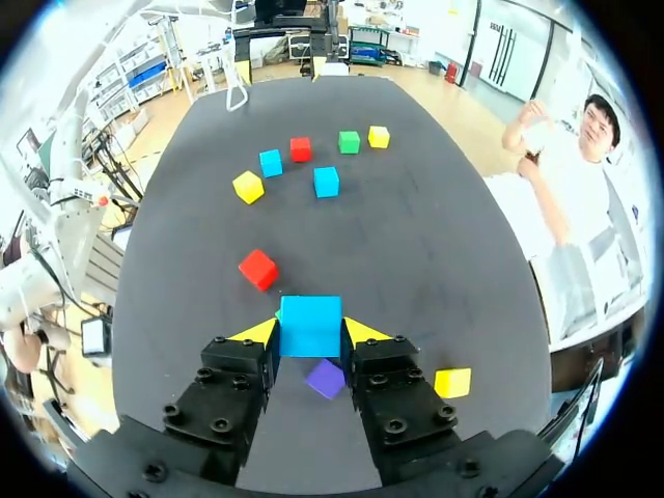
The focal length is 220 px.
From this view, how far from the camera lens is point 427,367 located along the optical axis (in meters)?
0.19

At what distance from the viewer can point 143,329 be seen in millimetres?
207

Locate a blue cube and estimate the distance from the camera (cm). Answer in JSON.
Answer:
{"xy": [309, 324], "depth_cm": 9.4}

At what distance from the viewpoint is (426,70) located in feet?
10.25

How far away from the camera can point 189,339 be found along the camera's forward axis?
208 mm

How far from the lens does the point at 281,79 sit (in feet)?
1.88

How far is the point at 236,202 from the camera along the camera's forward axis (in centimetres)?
30.7

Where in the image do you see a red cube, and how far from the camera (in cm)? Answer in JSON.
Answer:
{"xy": [257, 270], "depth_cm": 22.1}

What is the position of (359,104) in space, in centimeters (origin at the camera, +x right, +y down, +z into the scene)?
(10.5, -34.3, 46.5)

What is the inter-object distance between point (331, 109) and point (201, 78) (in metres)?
3.96

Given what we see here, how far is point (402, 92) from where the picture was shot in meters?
0.53

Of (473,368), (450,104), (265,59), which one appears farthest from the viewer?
(265,59)

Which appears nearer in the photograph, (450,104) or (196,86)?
(450,104)

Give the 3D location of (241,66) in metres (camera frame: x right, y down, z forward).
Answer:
(-0.102, -0.235, 0.212)

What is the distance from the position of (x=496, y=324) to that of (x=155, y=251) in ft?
1.65

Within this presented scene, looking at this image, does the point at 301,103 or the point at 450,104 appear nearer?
the point at 301,103

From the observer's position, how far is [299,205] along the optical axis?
0.30m

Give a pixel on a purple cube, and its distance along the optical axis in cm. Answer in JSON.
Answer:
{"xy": [324, 379], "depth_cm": 16.7}

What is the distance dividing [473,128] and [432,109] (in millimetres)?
573

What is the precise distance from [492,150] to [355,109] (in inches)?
90.92
